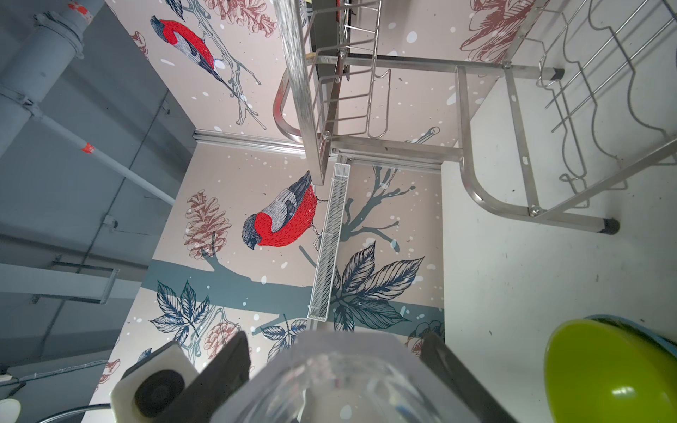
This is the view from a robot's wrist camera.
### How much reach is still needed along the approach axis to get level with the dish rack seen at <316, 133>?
0.141 m

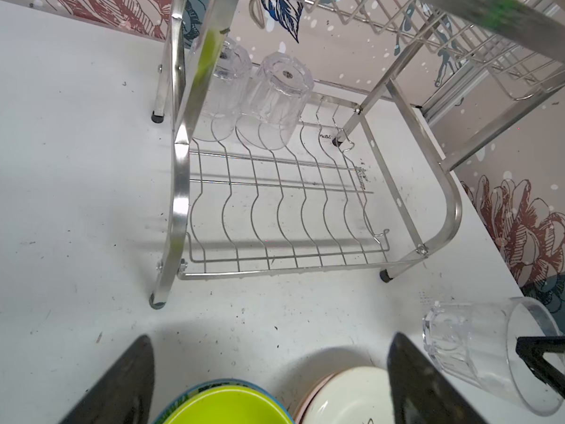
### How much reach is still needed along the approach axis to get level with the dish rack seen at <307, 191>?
0.355 m

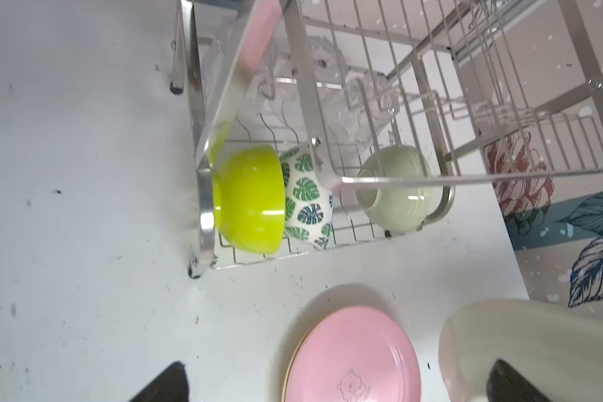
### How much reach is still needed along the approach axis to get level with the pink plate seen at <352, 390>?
0.202 m

